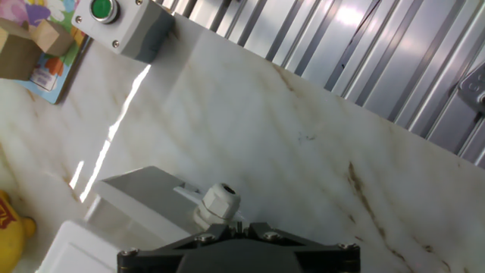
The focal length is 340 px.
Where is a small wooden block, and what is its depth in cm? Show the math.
Position in the image: (53, 38)
Edge pixels: (41, 49), (62, 27)
Span in pixels = sqrt((62 - 41)^2 + (49 - 27)^2) = 30 px
Physical span ≈ 3.7 cm
Distance from the camera = focal length * physical span / span in pixels = 340 * 3.7 / 30 = 41.9 cm
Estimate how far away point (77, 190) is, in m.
0.468
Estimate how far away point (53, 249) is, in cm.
25.2
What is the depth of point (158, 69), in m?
0.440
